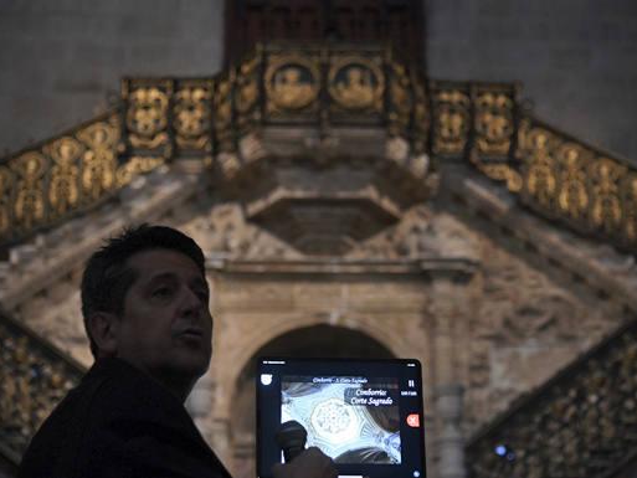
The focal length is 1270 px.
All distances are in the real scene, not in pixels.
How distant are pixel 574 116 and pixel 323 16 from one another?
2.81 meters

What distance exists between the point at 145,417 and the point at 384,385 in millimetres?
805

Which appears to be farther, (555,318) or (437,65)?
(437,65)

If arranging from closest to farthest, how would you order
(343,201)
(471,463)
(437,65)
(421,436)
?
1. (421,436)
2. (471,463)
3. (343,201)
4. (437,65)

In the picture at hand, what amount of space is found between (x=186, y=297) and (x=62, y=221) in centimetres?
831

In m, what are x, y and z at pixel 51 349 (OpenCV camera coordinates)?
(-1.69, 0.70, 8.03)

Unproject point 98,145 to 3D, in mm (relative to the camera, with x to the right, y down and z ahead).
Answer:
(-1955, -828, 11301)

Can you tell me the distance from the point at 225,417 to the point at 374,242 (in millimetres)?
1983

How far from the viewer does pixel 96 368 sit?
250 cm

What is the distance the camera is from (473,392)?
10339 millimetres

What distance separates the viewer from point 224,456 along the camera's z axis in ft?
32.5

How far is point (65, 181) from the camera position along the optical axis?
11110 millimetres

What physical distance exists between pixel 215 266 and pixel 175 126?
150 centimetres

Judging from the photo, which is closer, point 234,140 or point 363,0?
point 234,140

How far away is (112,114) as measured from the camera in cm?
1145

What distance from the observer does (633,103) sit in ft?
42.4

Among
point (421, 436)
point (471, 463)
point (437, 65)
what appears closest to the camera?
point (421, 436)

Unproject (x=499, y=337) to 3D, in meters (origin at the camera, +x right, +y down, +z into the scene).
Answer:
(1.51, 0.82, 10.52)

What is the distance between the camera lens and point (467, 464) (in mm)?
8281

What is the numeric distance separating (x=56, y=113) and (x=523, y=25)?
490 centimetres

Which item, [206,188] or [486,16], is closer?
[206,188]

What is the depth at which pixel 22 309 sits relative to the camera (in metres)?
10.4

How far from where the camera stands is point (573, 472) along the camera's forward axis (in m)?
8.18
